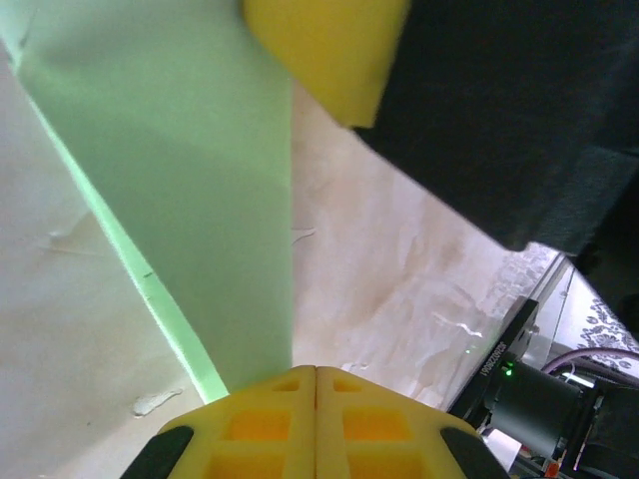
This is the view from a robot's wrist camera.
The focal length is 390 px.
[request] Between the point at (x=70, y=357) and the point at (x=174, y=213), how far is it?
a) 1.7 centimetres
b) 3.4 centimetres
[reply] b
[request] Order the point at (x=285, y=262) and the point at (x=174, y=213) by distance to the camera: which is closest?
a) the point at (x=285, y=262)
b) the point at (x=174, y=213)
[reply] b
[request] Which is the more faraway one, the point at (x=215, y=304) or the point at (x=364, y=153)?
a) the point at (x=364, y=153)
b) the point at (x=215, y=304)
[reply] a
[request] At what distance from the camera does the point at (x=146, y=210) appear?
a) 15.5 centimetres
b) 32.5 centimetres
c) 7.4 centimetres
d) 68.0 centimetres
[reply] c
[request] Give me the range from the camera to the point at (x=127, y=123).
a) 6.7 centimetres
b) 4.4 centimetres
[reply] a
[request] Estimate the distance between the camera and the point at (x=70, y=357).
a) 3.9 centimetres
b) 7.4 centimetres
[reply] b
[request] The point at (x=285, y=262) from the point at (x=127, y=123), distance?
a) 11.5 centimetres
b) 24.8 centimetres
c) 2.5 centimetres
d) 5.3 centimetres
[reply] d
